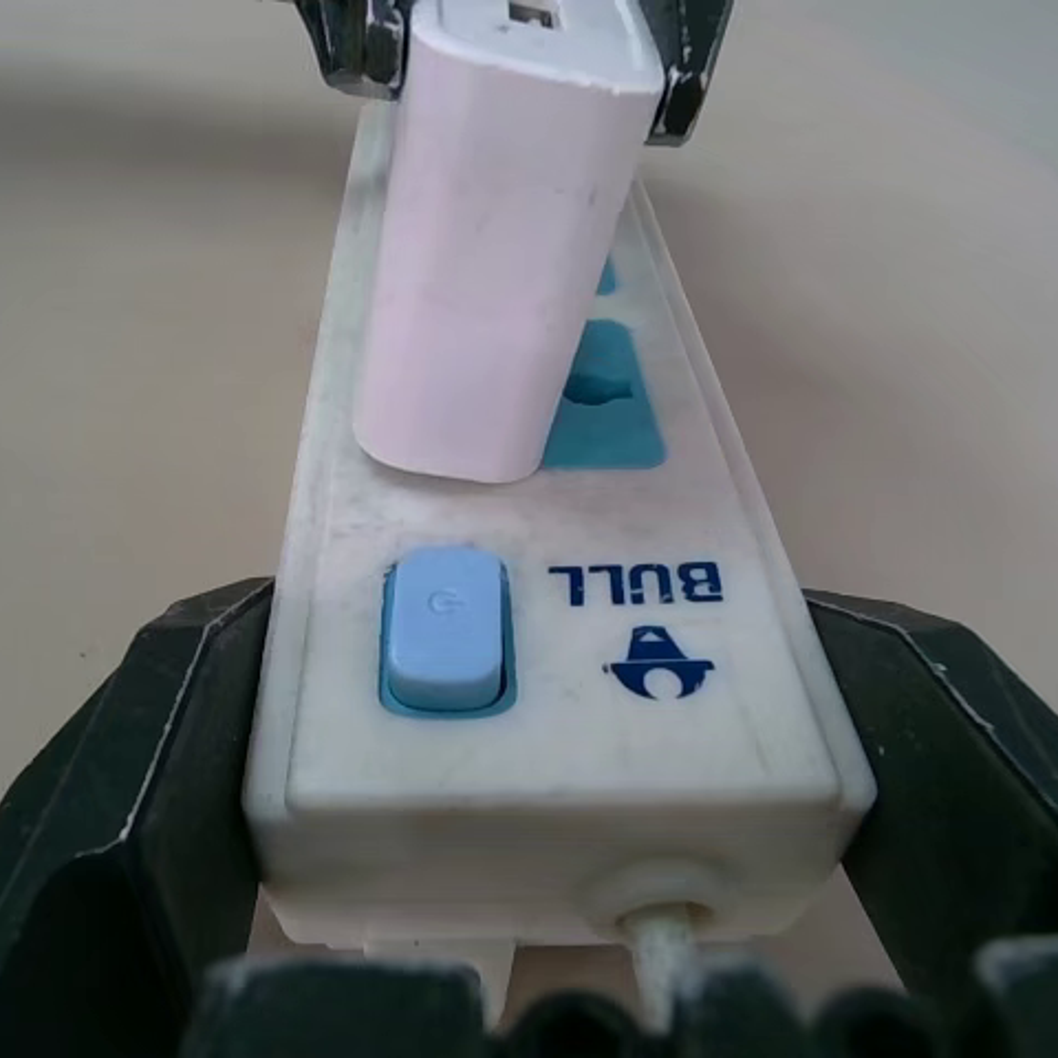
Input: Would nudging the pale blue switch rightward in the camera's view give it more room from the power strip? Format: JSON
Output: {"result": "no"}
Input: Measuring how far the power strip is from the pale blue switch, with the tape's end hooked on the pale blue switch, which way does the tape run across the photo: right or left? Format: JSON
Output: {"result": "right"}
